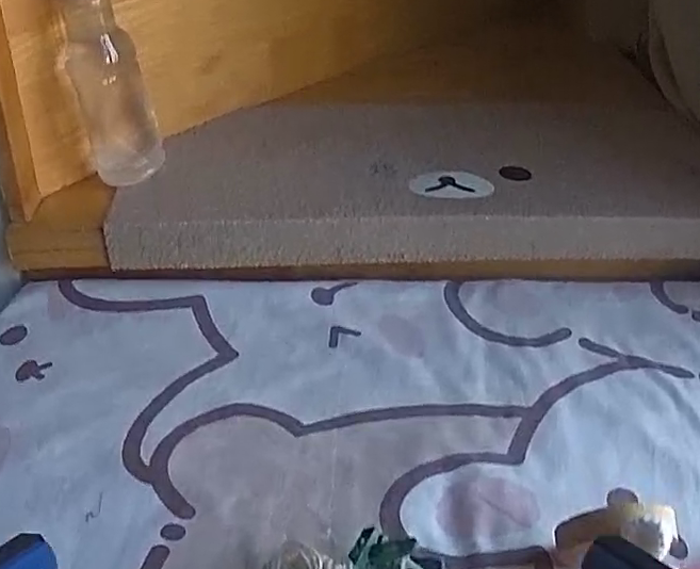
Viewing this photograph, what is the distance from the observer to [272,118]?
71.7 cm

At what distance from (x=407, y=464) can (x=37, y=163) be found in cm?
37.2

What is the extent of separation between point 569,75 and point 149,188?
476mm

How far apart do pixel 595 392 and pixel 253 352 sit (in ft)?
0.780

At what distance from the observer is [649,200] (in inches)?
24.02

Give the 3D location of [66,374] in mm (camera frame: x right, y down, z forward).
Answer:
(-198, 61, 529)

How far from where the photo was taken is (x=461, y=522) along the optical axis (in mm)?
431

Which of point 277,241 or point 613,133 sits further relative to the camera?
point 613,133

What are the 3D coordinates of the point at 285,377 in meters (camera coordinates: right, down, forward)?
(-0.044, 0.062, 0.531)

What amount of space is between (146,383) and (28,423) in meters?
0.085

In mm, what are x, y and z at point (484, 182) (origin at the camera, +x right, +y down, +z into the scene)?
(107, -82, 626)

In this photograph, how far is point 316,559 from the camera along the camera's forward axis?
0.359 meters

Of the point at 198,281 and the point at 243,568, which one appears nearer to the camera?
the point at 243,568

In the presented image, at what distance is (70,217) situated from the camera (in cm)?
58.8

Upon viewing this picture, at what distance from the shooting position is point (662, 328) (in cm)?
58.3

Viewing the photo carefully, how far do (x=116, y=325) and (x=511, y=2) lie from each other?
0.686m

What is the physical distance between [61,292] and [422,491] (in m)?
0.330

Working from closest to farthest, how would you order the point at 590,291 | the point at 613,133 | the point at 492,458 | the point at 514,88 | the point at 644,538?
the point at 644,538
the point at 492,458
the point at 590,291
the point at 613,133
the point at 514,88

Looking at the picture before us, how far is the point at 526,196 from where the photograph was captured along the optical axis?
2.000 feet

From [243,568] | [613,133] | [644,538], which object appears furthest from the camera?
[613,133]

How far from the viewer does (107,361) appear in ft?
1.773

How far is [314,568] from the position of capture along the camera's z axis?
357 millimetres

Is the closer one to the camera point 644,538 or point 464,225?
point 644,538
